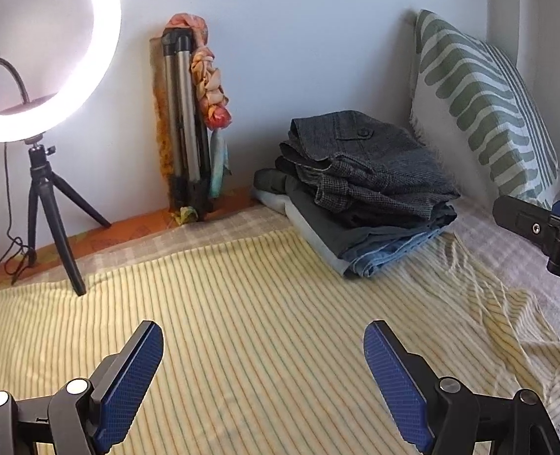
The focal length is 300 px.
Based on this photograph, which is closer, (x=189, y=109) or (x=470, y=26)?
(x=189, y=109)

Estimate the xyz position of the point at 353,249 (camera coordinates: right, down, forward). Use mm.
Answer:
(80, 24, 322)

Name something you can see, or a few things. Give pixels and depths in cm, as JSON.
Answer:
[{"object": "scarf", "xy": [207, 80], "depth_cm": 36.2}, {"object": "small tripod", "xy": [45, 187], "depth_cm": 29.5}, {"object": "yellow striped sheet", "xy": [220, 309], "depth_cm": 30.5}]

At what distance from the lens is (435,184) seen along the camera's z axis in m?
0.36

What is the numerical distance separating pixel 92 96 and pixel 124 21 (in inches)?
4.59

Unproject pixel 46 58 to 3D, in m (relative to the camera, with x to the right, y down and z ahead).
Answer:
(-0.263, -0.201, 0.226)

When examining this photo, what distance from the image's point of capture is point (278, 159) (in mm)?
498

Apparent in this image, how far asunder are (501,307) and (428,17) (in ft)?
2.01

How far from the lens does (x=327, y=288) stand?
0.34 metres

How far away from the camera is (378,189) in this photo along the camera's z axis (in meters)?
0.34

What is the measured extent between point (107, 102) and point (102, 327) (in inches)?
11.93

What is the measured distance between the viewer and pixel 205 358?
0.25 m

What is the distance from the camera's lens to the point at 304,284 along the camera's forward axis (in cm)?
34.3

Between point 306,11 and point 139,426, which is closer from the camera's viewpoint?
point 139,426

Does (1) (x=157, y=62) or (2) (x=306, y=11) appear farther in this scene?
(2) (x=306, y=11)

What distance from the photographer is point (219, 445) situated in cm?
18.4

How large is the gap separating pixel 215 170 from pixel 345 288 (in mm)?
246

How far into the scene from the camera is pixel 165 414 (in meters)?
0.20
